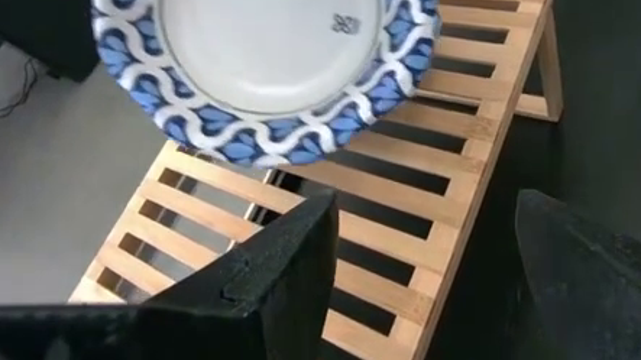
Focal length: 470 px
Counting only the direction the gripper points, the held bowl located at (259, 0) is ahead of the jaw tips by 0.197 meters.
From the end effector fingertips to the slats located at (411, 195) it is 0.166 meters.
For the TCP to aim directly at the held bowl located at (259, 0), the required in-plane correction is 0.088 meters left and 0.031 meters up.
